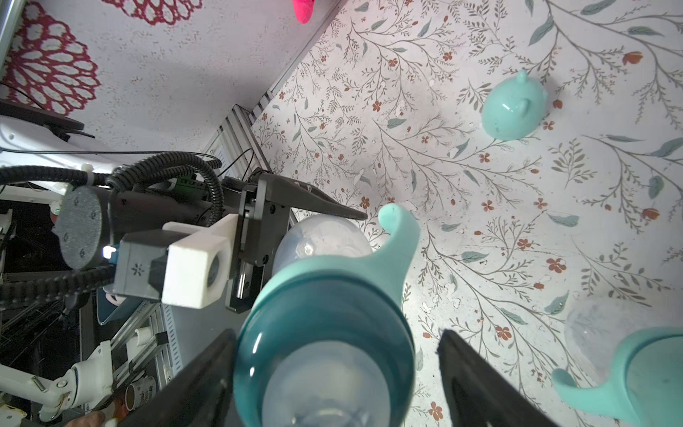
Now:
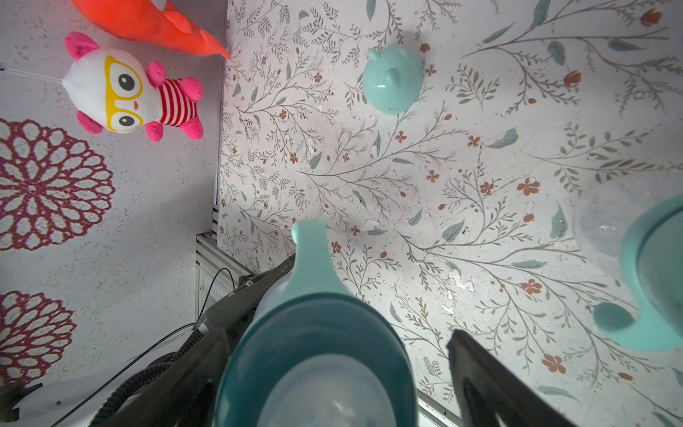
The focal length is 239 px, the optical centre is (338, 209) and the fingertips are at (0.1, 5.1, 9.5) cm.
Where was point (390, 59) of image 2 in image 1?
[532, 91]
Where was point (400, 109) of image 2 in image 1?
[502, 136]
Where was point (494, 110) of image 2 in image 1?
[574, 193]
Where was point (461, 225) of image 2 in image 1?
[483, 257]
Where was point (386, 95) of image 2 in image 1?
[505, 117]
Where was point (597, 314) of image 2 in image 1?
[539, 380]
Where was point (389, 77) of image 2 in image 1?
[522, 104]
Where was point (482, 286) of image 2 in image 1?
[466, 309]
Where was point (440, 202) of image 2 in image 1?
[479, 229]
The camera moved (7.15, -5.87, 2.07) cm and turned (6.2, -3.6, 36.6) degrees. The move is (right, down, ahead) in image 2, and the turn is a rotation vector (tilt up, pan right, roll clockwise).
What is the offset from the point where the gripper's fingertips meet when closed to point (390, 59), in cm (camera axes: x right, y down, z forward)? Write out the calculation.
In image 1: (532, 91)
Lens distortion: small, but non-square pixels can throw off triangulation
Depth by eye ≈ 25.7 cm
Right of the camera ≈ 5.6 cm
Down from the camera ≈ -15.0 cm
From the fingertips = (right, down, depth) - fingertips = (5.6, -15.0, 25.7) - (0.1, 5.1, 9.5) = (5.5, -20.1, 16.2) cm
Between the fingers? no
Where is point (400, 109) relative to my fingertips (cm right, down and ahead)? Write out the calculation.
In image 1: (502, 136)
Lens distortion: small, but non-square pixels can throw off triangulation
Depth by eye ≈ 29.1 cm
Right of the camera ≈ 7.5 cm
Down from the camera ≈ -11.4 cm
From the fingertips = (right, down, depth) - fingertips = (7.5, -11.4, 29.1) - (0.1, 5.1, 9.5) = (7.4, -16.5, 19.6) cm
Between the fingers? no
